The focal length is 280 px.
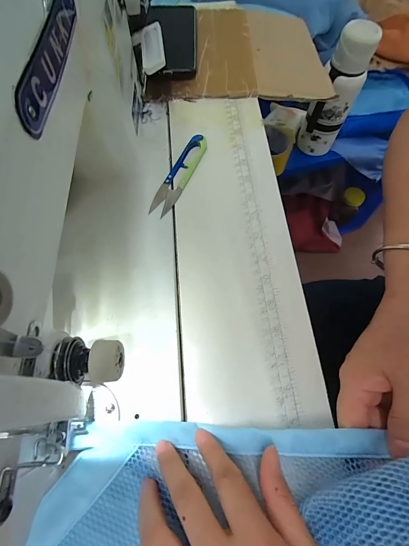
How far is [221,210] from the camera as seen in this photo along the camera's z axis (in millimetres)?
317

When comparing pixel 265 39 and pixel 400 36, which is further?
pixel 400 36

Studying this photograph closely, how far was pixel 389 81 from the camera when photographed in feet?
2.197

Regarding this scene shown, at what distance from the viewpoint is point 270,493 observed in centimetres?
18.3

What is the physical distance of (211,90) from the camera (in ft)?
1.266

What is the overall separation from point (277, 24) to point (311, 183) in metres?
0.600

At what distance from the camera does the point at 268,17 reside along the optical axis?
0.461 metres

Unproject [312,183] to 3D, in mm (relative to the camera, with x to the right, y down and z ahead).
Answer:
(377, -312, 991)

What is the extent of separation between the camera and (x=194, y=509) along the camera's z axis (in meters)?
0.171

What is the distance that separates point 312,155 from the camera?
2.093 feet

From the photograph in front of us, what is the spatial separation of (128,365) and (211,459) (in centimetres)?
10.3

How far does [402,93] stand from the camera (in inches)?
25.93

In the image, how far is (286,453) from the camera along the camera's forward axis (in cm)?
21.3

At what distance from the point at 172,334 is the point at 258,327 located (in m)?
0.080

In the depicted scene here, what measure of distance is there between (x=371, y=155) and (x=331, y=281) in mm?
361

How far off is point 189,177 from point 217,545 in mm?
318

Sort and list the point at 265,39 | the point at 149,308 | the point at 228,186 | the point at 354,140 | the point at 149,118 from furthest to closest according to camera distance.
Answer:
the point at 354,140 → the point at 265,39 → the point at 149,118 → the point at 228,186 → the point at 149,308

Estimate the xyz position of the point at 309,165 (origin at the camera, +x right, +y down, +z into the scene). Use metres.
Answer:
(0.238, -0.245, 0.643)

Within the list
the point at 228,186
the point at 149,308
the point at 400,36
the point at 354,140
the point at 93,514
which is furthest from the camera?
the point at 400,36

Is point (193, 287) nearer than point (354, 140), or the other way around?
point (193, 287)

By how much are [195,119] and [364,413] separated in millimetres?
366

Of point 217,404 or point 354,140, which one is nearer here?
point 217,404

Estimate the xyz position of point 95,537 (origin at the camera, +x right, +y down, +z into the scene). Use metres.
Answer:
(-0.075, 0.182, 0.195)
